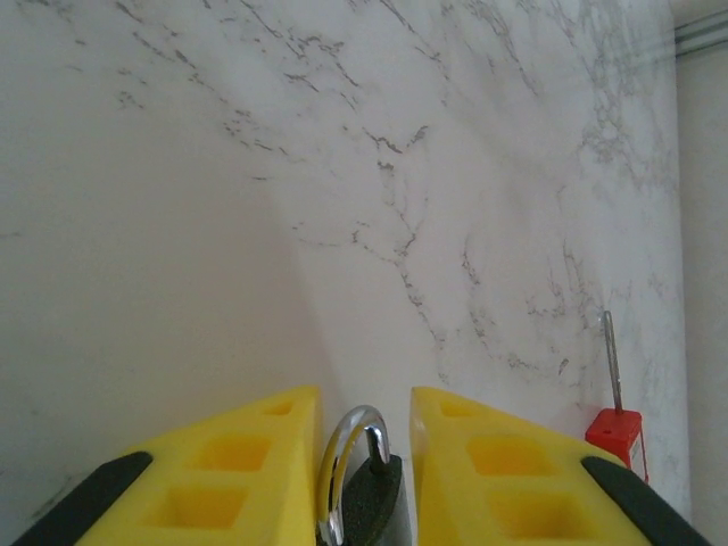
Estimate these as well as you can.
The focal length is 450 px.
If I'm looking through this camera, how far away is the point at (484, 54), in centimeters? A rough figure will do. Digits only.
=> 17
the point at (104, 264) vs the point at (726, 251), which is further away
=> point at (726, 251)
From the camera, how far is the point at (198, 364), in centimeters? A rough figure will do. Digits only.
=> 8
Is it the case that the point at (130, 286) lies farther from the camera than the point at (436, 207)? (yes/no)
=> no
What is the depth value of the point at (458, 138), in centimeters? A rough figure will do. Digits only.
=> 16
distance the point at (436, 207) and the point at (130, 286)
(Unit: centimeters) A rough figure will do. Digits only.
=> 10
